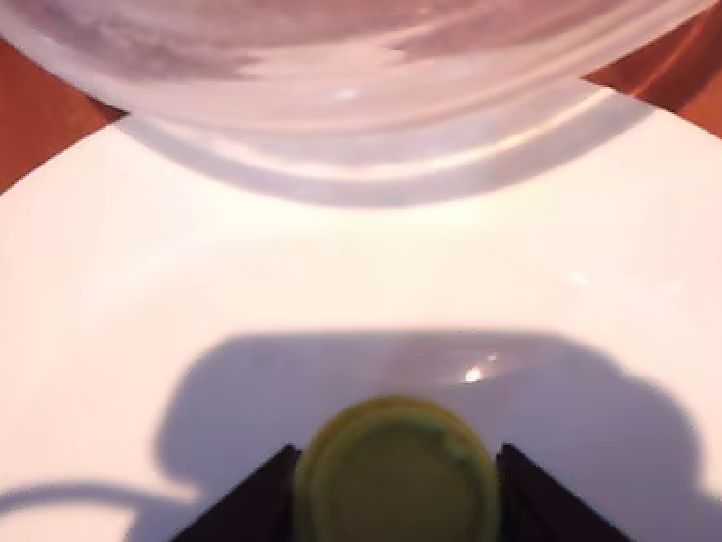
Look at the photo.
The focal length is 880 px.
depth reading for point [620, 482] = 148 millimetres.
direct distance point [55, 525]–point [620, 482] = 99 millimetres.
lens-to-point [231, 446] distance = 161 millimetres.
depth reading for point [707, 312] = 153 millimetres.
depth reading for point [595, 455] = 151 millimetres.
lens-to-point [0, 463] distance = 160 millimetres.
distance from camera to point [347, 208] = 175 millimetres.
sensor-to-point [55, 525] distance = 157 millimetres.
